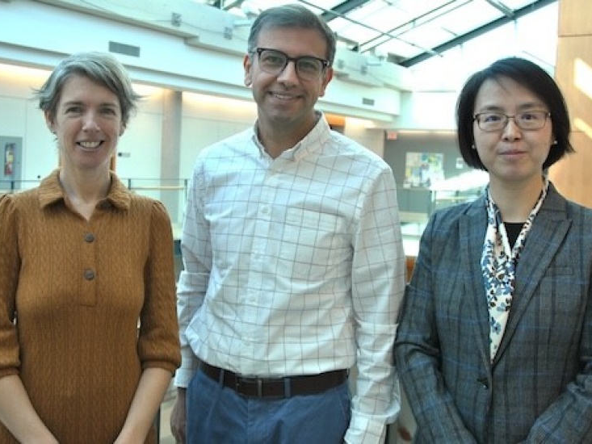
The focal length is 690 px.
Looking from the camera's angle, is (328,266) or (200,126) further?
(200,126)

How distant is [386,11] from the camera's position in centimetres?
1855

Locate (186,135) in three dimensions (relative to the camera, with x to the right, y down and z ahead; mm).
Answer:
(-2574, -2036, 16255)

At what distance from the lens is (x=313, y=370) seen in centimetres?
186

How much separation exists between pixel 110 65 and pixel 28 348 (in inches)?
25.8

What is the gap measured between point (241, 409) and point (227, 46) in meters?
13.4

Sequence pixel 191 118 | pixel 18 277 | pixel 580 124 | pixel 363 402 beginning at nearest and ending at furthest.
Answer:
pixel 18 277
pixel 363 402
pixel 580 124
pixel 191 118

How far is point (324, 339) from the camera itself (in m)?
1.87

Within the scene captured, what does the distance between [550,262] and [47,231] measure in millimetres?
1157

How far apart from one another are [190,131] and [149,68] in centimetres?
341

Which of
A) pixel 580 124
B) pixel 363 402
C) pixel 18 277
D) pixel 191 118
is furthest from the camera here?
pixel 191 118

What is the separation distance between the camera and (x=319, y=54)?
1866 millimetres

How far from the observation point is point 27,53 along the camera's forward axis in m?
10.8

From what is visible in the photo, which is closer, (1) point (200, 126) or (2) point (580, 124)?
(2) point (580, 124)

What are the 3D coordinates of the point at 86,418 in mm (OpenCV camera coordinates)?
(-467, 439, 1552)

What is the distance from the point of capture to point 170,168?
15.4m

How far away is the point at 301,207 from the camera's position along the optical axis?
1909 mm

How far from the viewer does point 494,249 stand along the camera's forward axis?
5.61 feet

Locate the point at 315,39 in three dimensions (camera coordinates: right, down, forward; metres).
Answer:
(0.05, -0.49, 1.86)

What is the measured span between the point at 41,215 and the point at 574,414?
129cm

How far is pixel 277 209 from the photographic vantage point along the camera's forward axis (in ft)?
6.31

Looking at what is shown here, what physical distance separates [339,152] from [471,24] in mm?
20999

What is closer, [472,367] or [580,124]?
[472,367]
